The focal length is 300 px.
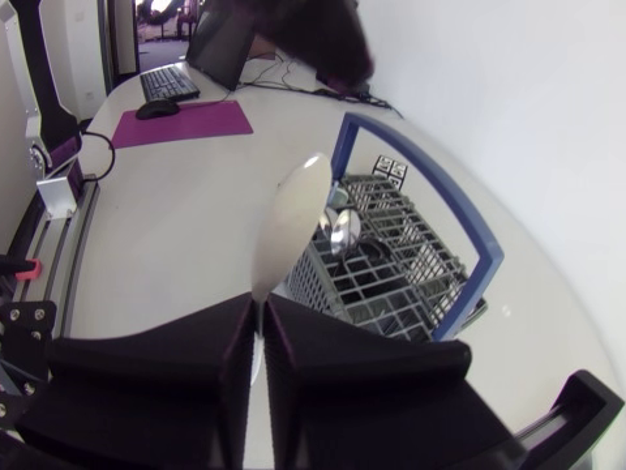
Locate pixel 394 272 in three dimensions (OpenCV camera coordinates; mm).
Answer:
(73, 33, 257)

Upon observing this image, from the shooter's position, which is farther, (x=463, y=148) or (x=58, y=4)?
(x=58, y=4)

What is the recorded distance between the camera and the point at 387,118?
0.91 m

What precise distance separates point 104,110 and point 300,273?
857 millimetres

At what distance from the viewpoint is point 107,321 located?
0.28m

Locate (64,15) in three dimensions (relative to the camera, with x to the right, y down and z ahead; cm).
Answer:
(-196.3, -184.6, 126.2)

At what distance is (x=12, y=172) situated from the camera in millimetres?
1073

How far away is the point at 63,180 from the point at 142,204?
0.482ft

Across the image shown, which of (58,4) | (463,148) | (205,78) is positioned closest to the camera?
(463,148)

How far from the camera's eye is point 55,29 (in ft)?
4.05

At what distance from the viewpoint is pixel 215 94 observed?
33.18 inches

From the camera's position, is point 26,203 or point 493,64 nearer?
point 493,64

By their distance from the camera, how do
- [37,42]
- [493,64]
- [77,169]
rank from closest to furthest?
[37,42] < [77,169] < [493,64]

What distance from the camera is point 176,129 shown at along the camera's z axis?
62.9 cm

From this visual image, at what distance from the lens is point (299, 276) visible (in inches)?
11.78

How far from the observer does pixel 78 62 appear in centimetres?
163.7

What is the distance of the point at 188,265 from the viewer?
0.37 m

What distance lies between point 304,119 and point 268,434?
2.441 feet

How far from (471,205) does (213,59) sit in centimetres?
109.9

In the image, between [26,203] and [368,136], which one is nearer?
[368,136]

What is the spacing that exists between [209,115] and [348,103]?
0.49 metres

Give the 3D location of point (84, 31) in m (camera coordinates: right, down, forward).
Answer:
(-1.838, -1.721, 1.477)

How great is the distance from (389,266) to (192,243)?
0.903 feet
